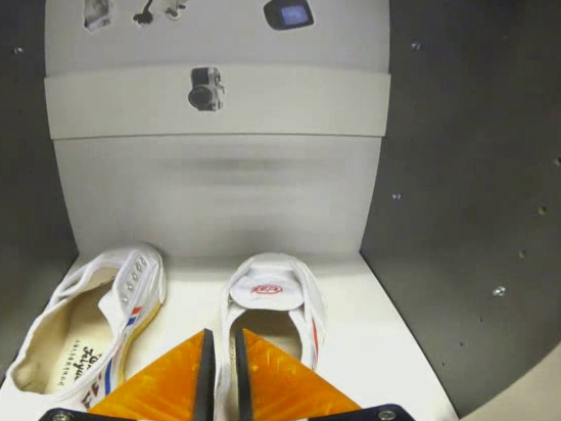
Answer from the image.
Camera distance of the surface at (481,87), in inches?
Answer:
Approximately 7.0 inches
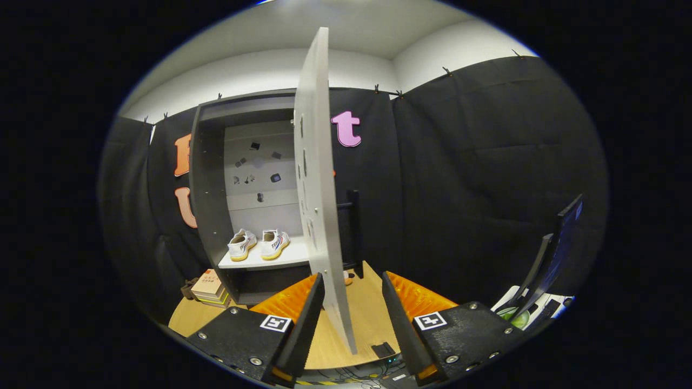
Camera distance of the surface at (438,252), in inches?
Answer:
Approximately 38.3 inches
